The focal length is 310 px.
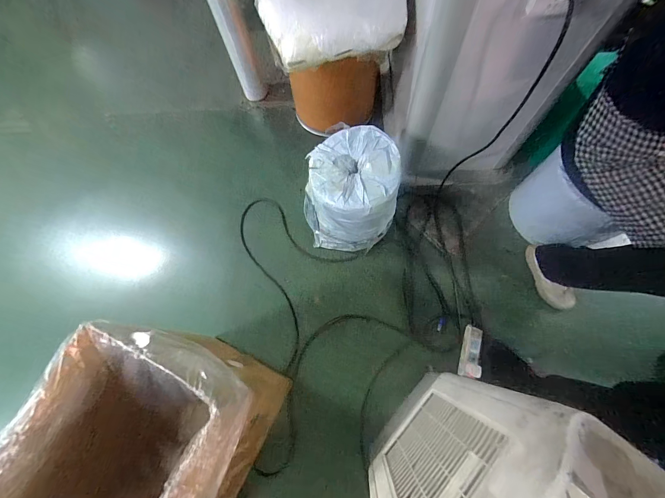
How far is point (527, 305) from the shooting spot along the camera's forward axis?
127.2cm

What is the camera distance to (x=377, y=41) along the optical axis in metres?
1.040

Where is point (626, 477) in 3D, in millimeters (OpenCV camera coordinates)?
(306, 238, 330)

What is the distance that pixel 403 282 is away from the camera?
1.343 m

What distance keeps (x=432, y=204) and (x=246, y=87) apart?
1.324 meters

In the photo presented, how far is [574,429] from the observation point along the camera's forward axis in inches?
13.74

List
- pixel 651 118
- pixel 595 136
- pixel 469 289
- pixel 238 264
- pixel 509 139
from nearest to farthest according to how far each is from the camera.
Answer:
1. pixel 651 118
2. pixel 595 136
3. pixel 509 139
4. pixel 469 289
5. pixel 238 264

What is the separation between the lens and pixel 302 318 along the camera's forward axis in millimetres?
1313

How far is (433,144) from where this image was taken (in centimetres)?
121.3

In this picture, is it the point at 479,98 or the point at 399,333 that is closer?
the point at 479,98

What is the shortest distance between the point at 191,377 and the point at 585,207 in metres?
1.251

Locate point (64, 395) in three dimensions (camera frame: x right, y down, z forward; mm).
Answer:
(-532, 291, 621)

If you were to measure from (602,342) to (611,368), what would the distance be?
0.291 feet

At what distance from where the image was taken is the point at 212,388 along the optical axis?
0.611m

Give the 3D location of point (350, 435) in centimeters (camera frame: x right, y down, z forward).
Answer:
(6.6, 69.2, 116.9)

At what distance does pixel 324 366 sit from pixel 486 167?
1115 millimetres

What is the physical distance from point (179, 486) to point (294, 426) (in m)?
0.664

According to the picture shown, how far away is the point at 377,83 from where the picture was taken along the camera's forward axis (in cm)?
132.3

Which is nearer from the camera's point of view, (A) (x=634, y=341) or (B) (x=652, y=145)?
(B) (x=652, y=145)

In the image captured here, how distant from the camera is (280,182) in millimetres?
1561

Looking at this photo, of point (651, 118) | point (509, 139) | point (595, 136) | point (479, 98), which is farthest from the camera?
point (509, 139)

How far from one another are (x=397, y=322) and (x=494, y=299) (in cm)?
41.4
